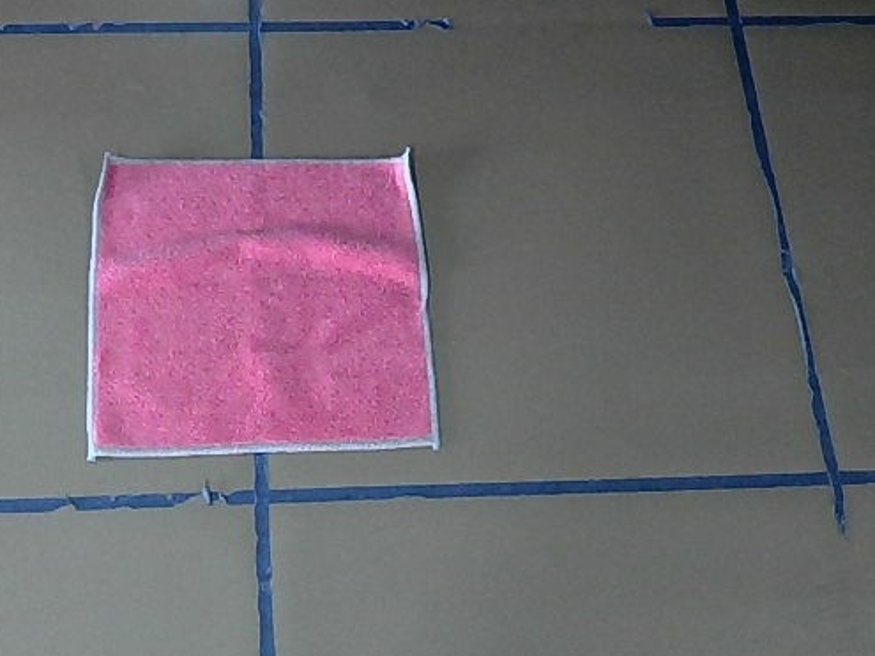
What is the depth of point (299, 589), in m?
0.809
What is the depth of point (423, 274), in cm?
90.3
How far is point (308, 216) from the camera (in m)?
0.920
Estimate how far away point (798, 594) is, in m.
0.823
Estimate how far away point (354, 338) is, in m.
0.882
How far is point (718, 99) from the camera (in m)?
0.987
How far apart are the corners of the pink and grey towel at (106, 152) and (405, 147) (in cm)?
22.9
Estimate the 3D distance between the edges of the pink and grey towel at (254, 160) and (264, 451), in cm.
23.1
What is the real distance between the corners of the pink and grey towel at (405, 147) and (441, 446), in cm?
24.3
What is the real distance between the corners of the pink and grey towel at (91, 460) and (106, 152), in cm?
24.3
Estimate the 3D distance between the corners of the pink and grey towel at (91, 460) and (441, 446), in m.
0.243
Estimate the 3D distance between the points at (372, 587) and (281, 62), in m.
0.427
